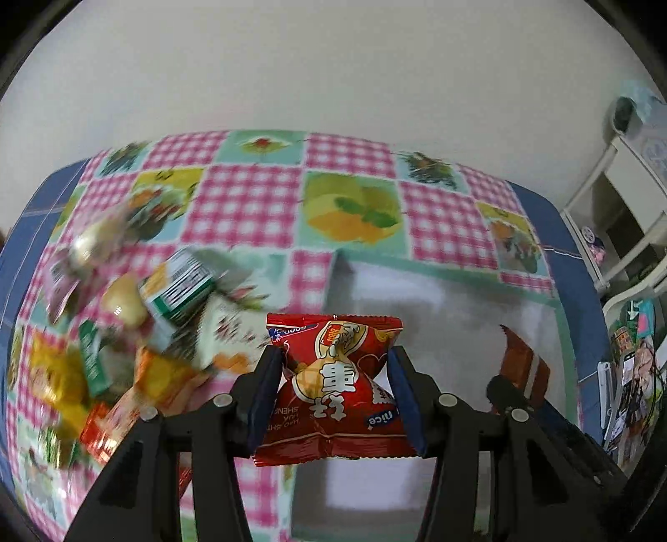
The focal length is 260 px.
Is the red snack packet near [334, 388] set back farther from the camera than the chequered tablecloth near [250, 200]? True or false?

False.

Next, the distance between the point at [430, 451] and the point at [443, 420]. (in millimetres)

Roughly 12 mm in a straight line.

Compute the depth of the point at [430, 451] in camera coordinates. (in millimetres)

Depth: 62 mm.

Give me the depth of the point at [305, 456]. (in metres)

Estimated at 0.086 m.

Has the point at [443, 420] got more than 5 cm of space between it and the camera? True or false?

True.

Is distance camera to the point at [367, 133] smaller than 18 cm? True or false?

False.

